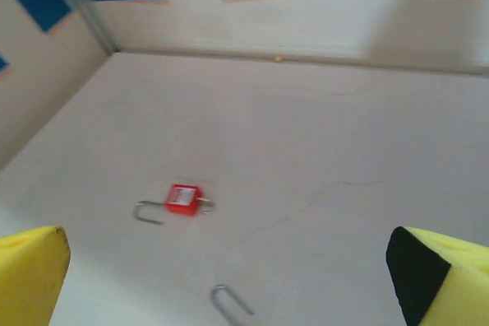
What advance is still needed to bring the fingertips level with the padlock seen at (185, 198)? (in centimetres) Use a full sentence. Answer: Only counting the approach direction, the padlock seen at (185, 198) is forward of the fingertip plane by 29.9 centimetres.
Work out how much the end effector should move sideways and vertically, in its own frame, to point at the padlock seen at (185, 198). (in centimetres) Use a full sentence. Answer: In the end effector's frame, pointing the fingers straight at the padlock seen at (185, 198) calls for a shift of 6.0 centimetres to the left and 22.6 centimetres down.
